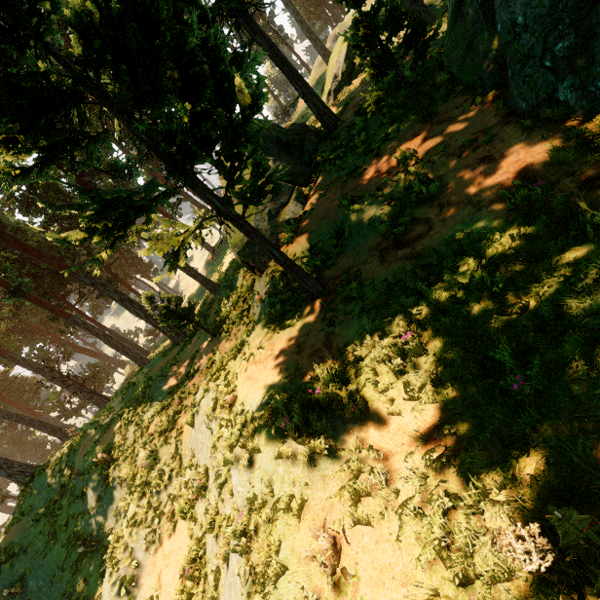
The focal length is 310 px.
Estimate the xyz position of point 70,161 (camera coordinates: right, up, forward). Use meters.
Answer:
(-3.94, 2.39, 5.35)

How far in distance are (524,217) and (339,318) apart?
3.46 meters

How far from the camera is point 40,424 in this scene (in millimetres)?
27215

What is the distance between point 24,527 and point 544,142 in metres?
24.1

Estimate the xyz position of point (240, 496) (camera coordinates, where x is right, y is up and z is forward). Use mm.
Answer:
(-867, -2840, 4547)

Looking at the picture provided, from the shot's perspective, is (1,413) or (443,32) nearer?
(443,32)

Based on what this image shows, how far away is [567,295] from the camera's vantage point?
337 cm

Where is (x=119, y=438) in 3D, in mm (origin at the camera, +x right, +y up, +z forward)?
(-8231, -6315, 14294)

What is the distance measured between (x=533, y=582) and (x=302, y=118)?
3870 cm

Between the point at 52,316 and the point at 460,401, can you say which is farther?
the point at 52,316

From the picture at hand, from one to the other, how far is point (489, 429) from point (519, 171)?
13.8 feet

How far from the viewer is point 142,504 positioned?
993 cm

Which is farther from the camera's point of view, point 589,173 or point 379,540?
point 589,173

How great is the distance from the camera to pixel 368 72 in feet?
22.0

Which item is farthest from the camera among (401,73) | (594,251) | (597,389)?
(401,73)

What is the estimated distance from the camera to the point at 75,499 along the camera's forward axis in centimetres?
1466

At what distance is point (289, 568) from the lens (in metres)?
3.40

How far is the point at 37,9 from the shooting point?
4090 millimetres

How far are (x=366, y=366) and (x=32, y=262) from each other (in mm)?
44675

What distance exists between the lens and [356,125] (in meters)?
9.90

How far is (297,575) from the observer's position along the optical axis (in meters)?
3.32

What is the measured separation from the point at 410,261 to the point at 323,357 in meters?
2.44

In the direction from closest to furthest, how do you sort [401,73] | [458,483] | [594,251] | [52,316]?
1. [458,483]
2. [594,251]
3. [401,73]
4. [52,316]
